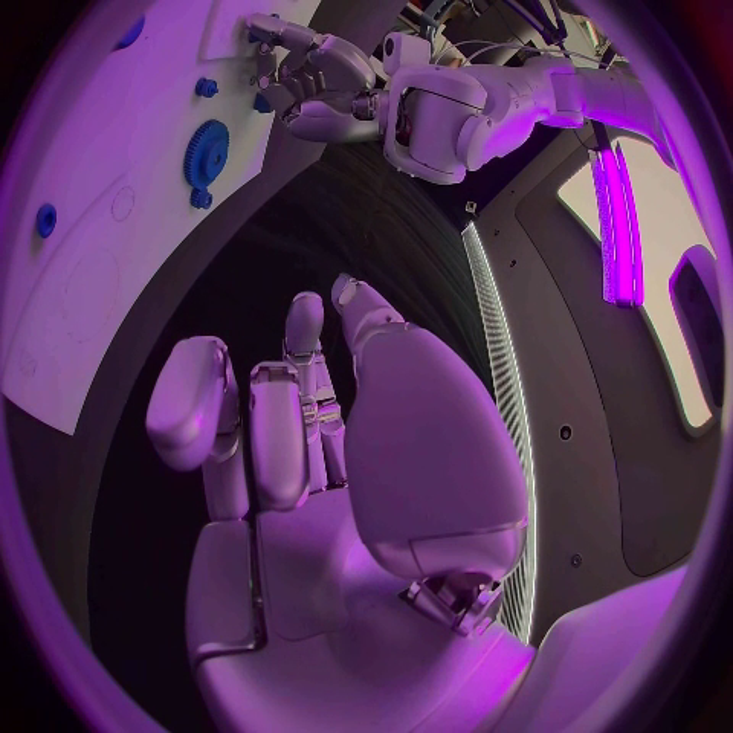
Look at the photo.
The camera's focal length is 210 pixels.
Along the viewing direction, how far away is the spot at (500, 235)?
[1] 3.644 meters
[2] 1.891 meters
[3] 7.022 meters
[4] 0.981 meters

[2] 1.891 meters

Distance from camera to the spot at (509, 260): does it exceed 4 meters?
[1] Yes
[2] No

[2] No

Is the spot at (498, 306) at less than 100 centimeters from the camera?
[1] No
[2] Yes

[1] No

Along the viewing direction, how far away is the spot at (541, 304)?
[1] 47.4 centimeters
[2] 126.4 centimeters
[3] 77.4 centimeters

[2] 126.4 centimeters

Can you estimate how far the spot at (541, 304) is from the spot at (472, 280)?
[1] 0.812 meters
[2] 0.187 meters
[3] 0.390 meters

[1] 0.812 meters

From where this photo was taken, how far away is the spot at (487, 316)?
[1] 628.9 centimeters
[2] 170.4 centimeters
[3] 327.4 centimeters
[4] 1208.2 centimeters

[2] 170.4 centimeters

